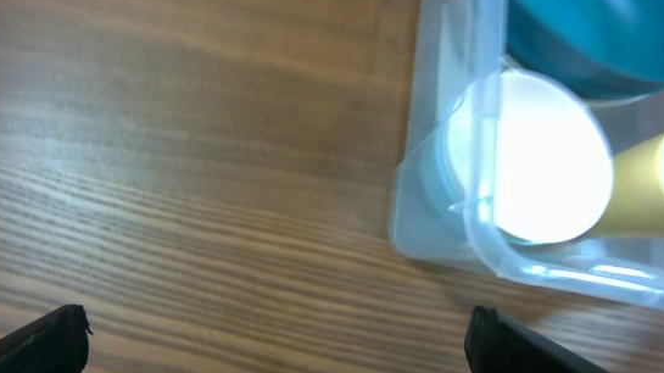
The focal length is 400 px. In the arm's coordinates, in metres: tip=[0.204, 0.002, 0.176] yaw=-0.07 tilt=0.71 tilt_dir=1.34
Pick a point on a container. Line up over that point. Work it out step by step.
Container: at (445, 232)
Where the gripper would land: (240, 297)
Gap right in the image: about 0.135 m
Gap up in the image: about 0.044 m
Image right, in the arm's axes = (cos(yaw), sin(yaw)) = (cos(-0.07), sin(-0.07)) = (0.998, -0.070)
Image up, in the arm's axes = (-sin(yaw), cos(yaw)) = (0.070, 0.998)
Move = gap right * image right + gap up * image up = 0.135 * (0.998, -0.070) + 0.044 * (0.070, 0.998) = (0.138, 0.034) m
Goal = tip + move = (0.204, 0.002) + (0.138, 0.034) = (0.342, 0.036) m
Distance to move = sqrt(0.138^2 + 0.034^2) = 0.142 m
Lined up before the move (within 0.02 m)? 0.142 >= 0.02, so no
